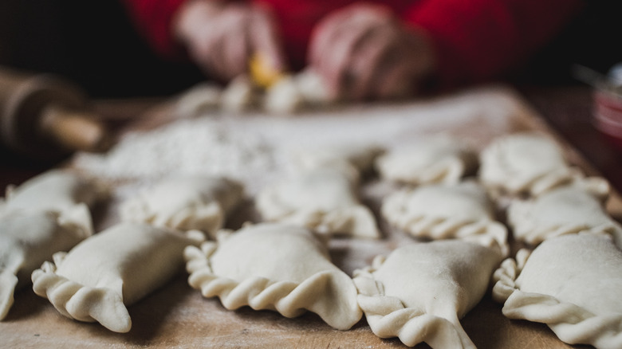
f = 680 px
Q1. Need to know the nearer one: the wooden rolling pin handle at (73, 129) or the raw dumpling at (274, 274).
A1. The raw dumpling.

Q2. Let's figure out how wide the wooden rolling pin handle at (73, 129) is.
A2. 2.9 centimetres.

